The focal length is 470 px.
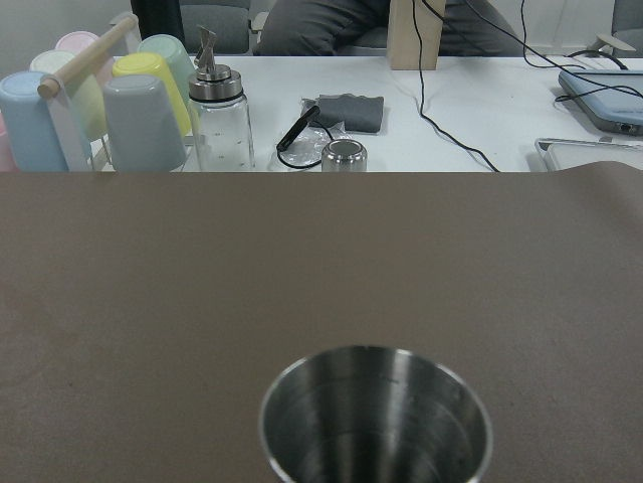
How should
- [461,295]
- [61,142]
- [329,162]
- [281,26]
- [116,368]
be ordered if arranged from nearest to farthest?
[116,368] < [461,295] < [61,142] < [329,162] < [281,26]

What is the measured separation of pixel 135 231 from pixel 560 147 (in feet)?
1.780

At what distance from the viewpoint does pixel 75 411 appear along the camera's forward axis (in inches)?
9.36

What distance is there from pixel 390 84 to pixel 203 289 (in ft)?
2.322

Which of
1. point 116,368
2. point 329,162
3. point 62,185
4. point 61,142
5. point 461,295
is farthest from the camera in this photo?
point 329,162

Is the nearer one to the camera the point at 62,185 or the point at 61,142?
the point at 62,185

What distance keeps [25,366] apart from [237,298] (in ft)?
0.404

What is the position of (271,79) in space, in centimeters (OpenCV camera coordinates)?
(-9.7, -31.8, 90.5)

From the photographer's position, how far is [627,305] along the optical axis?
0.298 m

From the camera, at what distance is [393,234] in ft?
1.167

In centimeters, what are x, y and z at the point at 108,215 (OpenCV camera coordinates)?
(-17.0, -2.3, 37.2)

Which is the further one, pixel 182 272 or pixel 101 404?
pixel 182 272

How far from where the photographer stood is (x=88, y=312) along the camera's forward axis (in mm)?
291

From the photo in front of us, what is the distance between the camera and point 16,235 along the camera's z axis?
1.154 feet

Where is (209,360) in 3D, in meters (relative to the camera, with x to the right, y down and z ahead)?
(-0.063, 0.066, 0.263)

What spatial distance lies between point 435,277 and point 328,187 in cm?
13.5

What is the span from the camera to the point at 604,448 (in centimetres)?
22.4

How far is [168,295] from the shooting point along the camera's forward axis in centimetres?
30.3

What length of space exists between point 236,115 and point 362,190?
150mm

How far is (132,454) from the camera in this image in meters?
0.221

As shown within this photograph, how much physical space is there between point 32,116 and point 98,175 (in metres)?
0.090

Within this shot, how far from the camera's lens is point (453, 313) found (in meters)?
0.293

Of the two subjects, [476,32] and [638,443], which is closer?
[638,443]
